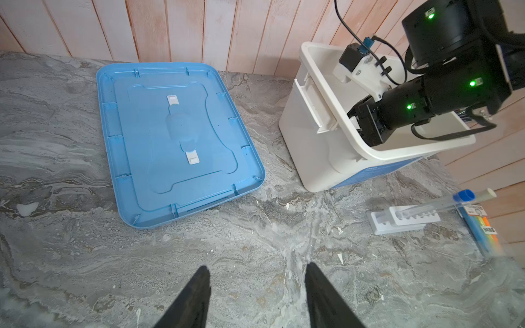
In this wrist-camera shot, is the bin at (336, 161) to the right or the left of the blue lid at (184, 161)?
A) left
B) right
B

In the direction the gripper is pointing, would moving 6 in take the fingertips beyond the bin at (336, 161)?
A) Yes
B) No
B

